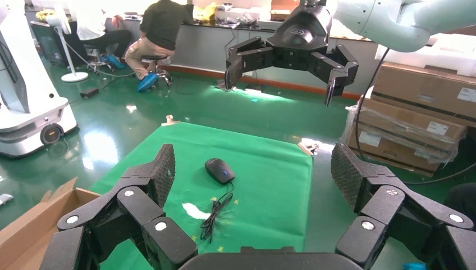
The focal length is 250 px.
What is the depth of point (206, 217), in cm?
59.8
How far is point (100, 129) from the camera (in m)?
1.988
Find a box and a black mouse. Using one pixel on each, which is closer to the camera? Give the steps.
Box: at (430, 91), depth ≈ 150.3 cm
Black mouse: at (219, 170), depth ≈ 70.3 cm
Depths: 70.3 < 150.3
Answer: black mouse
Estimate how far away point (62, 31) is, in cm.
274.8
